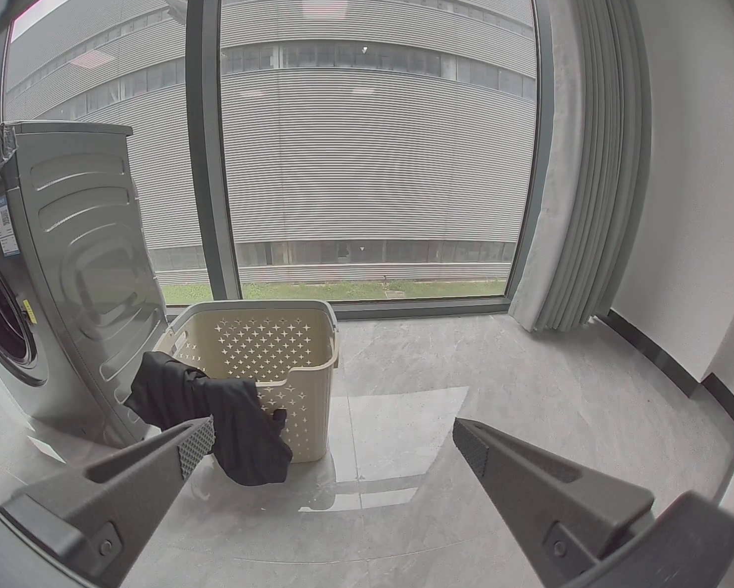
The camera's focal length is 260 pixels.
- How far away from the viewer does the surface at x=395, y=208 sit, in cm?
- The depth is 113 cm.
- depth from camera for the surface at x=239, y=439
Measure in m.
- Somewhere near 0.41 m.
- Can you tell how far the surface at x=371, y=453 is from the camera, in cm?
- Its depth is about 64 cm.
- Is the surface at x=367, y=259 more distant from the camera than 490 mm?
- Yep.
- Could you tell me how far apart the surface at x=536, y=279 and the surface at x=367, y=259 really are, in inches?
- Close to 32 in.
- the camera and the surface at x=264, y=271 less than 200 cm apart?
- Yep.
